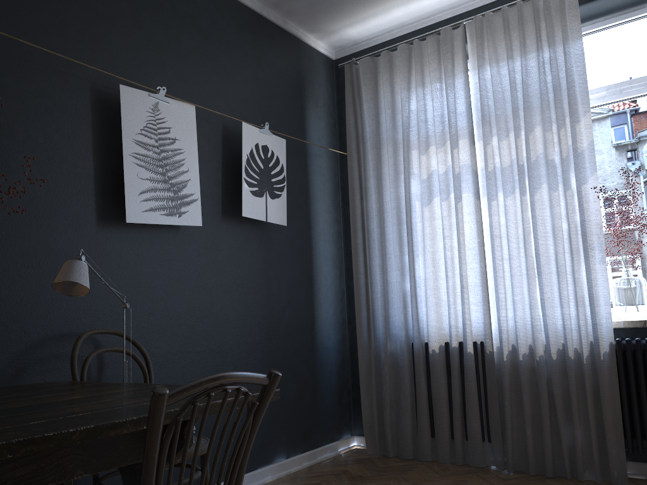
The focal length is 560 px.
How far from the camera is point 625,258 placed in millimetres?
3143

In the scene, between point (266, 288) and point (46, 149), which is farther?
point (266, 288)

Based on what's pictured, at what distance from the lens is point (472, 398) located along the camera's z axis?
336 centimetres

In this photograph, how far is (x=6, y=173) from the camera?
2253 mm

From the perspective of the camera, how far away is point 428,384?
3585 mm

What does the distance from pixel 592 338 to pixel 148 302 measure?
2354 millimetres

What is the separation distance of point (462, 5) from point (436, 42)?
1.12 ft

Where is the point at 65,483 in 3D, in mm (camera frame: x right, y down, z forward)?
(-824, 741, 1789)

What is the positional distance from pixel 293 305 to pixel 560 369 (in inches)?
64.6

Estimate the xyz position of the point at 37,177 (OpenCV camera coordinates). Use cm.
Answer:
(-120, -31, 236)

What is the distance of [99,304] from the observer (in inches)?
99.4

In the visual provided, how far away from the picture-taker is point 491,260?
3.38 metres

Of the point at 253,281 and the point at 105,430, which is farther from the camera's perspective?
the point at 253,281

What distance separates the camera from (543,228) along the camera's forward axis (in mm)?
3204

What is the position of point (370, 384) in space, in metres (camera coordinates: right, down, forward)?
(0.32, 0.90, 3.79)

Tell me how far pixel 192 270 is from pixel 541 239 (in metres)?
1.96

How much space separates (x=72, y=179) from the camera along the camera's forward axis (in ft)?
8.15

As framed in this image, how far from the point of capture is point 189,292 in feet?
9.73

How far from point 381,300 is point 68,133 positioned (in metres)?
2.18

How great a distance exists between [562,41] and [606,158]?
30.0 inches

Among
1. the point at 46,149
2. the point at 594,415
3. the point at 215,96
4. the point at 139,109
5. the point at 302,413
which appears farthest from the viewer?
the point at 302,413

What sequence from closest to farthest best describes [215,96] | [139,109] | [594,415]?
1. [139,109]
2. [594,415]
3. [215,96]

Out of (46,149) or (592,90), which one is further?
(592,90)
